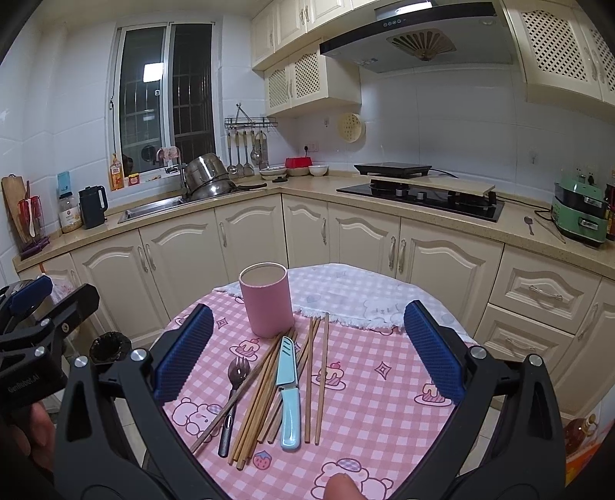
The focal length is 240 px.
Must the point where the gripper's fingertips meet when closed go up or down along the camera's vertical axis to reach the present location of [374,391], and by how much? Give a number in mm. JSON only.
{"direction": "down", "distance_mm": 173}

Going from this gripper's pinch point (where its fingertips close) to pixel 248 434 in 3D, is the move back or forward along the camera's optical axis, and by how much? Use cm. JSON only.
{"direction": "forward", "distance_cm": 7.6}

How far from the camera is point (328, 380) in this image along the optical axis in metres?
0.292

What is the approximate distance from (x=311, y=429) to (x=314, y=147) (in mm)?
1981

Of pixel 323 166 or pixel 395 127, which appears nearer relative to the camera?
pixel 395 127

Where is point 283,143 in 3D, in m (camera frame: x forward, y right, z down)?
(1.988, -0.230, -0.828)

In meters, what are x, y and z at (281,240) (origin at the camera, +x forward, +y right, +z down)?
(1.538, -0.181, 0.024)

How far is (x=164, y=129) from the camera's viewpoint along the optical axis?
4.599 ft

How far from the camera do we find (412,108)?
3.837ft

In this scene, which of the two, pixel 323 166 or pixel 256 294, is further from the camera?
pixel 323 166

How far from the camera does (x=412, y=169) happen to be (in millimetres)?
957

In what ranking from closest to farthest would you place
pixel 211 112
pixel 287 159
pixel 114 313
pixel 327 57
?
pixel 114 313 → pixel 327 57 → pixel 211 112 → pixel 287 159

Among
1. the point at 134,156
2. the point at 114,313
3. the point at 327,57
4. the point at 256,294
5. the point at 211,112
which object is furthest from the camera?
the point at 211,112

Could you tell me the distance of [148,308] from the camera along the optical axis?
105.1cm

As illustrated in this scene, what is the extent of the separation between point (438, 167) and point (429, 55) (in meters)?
0.635

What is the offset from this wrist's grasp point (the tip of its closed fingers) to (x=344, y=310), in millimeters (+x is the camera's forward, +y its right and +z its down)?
(310, 66, 105)

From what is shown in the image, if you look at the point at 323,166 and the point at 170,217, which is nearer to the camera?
the point at 170,217

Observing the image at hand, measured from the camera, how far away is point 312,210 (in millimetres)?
1254

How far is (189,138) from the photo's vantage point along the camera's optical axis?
1566 millimetres

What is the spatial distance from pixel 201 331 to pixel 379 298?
0.427 metres

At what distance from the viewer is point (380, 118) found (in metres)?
1.361

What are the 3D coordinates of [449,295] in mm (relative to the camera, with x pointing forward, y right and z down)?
(747, 513, 216)

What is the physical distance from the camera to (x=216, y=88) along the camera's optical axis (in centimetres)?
152.4

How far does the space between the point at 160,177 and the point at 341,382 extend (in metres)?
1.744

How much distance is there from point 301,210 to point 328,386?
110.1 centimetres

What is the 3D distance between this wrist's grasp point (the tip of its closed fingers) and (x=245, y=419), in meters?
0.231

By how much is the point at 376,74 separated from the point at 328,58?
33.9cm
